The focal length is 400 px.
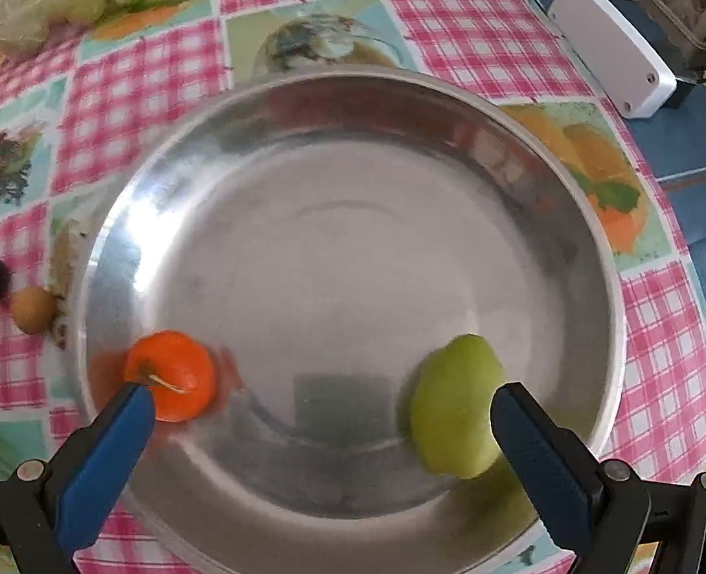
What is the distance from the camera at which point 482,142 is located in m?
0.17

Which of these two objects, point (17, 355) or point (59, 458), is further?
point (17, 355)

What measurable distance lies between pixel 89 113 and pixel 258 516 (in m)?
0.26

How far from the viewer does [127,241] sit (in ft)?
0.51

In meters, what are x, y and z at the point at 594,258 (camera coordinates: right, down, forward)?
(0.106, -0.011, 0.150)

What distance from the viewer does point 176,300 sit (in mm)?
169

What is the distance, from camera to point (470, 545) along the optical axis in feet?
0.40

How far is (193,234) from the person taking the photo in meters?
0.18

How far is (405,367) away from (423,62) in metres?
0.18

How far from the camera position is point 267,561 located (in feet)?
0.40

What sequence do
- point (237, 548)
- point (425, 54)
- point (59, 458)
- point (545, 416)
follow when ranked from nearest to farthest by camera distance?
point (59, 458) → point (545, 416) → point (237, 548) → point (425, 54)

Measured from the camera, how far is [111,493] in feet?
0.23

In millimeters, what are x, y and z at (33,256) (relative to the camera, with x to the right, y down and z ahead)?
(-183, -16, 174)

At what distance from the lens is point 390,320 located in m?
0.17

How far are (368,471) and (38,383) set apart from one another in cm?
17.1

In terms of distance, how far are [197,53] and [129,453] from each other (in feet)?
0.80

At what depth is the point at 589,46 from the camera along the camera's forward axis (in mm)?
216

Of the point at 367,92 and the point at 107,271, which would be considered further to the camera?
the point at 367,92

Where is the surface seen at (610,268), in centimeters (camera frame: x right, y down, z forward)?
(11.2, -0.7, 14.6)

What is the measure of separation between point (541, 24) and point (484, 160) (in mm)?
178

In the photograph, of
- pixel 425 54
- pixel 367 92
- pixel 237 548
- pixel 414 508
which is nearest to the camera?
pixel 237 548

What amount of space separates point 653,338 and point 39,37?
501 millimetres

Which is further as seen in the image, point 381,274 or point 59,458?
point 381,274
